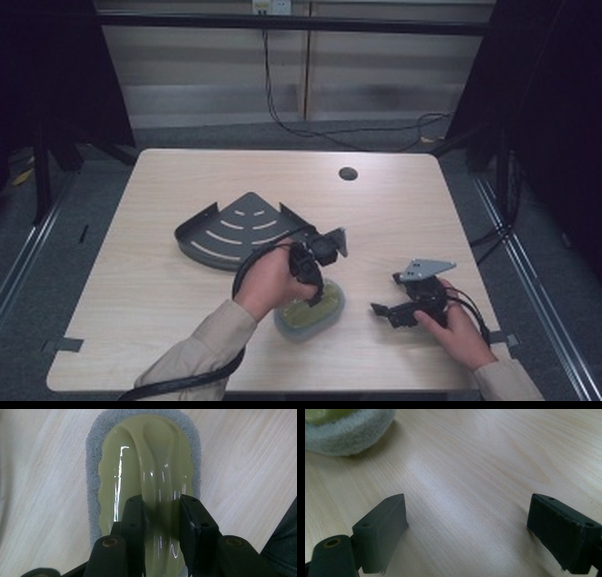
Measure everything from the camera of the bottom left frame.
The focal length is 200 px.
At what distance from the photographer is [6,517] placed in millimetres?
155

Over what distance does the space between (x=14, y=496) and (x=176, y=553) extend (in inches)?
5.29

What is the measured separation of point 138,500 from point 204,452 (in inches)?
4.07

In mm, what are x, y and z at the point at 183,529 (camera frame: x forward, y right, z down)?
(93, 17, 17)

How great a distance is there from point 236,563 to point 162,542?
4.8 centimetres

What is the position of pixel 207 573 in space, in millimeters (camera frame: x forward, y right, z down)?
(81, 24, 33)

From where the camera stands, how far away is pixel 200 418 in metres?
0.171

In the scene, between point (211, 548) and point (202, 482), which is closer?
point (211, 548)

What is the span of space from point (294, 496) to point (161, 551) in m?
0.166

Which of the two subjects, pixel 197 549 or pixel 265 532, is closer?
pixel 197 549

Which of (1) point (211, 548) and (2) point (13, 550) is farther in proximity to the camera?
(2) point (13, 550)

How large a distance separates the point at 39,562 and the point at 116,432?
0.134m

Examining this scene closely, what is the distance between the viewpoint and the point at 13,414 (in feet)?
0.480

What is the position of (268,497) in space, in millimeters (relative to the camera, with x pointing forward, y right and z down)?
(193, 116, 4)

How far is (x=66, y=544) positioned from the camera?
0.548 feet

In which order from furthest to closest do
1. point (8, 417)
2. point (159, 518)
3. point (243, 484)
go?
point (243, 484), point (8, 417), point (159, 518)

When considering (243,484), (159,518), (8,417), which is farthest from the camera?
(243,484)

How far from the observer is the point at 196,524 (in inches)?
3.08

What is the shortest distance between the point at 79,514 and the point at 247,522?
0.158m

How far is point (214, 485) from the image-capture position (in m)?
0.182

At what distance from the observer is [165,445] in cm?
10.3

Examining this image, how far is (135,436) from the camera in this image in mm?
100

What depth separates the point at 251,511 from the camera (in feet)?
0.630
